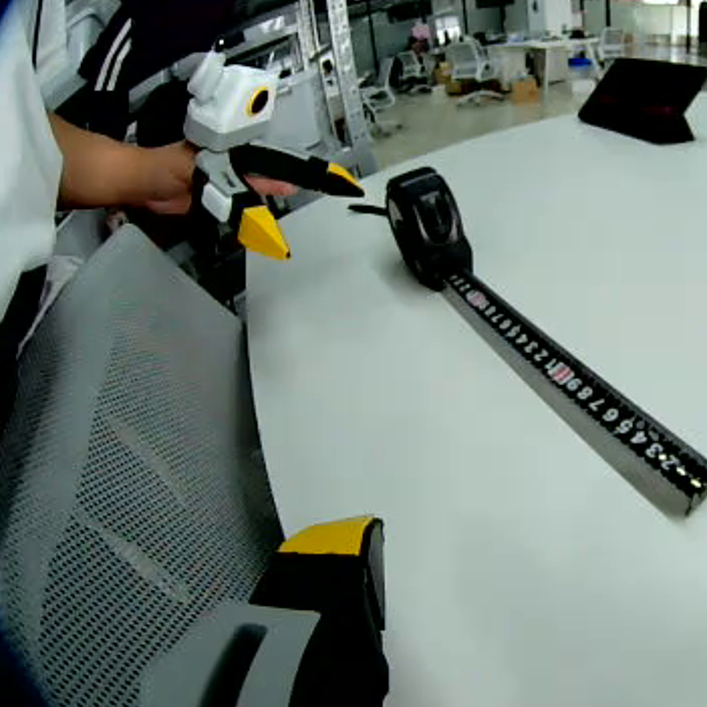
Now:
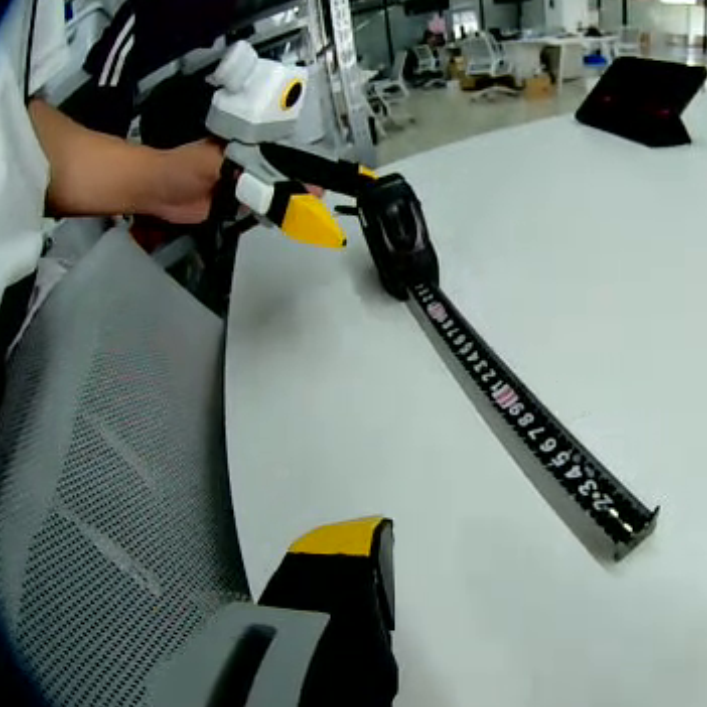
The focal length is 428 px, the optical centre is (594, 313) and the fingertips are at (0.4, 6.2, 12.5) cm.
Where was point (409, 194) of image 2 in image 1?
[443, 186]
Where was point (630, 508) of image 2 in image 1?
[696, 465]
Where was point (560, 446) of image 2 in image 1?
[623, 415]
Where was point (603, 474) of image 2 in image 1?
[667, 436]
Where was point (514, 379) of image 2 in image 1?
[568, 357]
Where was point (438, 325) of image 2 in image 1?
[480, 312]
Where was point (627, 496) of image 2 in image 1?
[693, 455]
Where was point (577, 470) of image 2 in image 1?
[642, 435]
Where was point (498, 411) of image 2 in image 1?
[556, 388]
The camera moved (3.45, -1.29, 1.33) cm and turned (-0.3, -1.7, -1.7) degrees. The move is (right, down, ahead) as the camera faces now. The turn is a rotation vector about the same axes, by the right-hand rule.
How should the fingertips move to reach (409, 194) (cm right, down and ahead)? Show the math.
In image 1: (443, 186)
Lens distortion: too large to triangulate
Depth ≈ 28.5 cm
Right of the camera ≈ -13.5 cm
Down from the camera ≈ -8.8 cm
Offset = (right, down, depth) - fingertips = (-13.5, -8.8, 28.5) - (0.4, 6.2, 12.5) = (-13.9, -15.0, 16.0) cm
Between the fingers? no
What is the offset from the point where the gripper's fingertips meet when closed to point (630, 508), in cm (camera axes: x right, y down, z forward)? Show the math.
In image 1: (696, 465)
Lens distortion: large, but it mostly cancels out here
With the camera's turn undone = (696, 465) rotated by (0.3, 1.7, 1.7) degrees = (705, 467)
Shift in x = 705 - 630 = 75 px
Pixels from centre = 705 - 594 = 111 px
Depth = (focal length × move right - pixels from centre × move ahead) / shift = (428 × 3.45 - 111 × 1.33) / 75 = (1476.6 - 147.63) / 75 = 1328.97 / 75 = 17.7 cm
Right of the camera ≈ 1.6 cm
Down from the camera ≈ 8.7 cm
Offset = (right, down, depth) - fingertips = (1.6, 8.7, 17.7) - (0.4, 6.2, 12.5) = (1.2, 2.5, 5.2) cm
Between the fingers? no
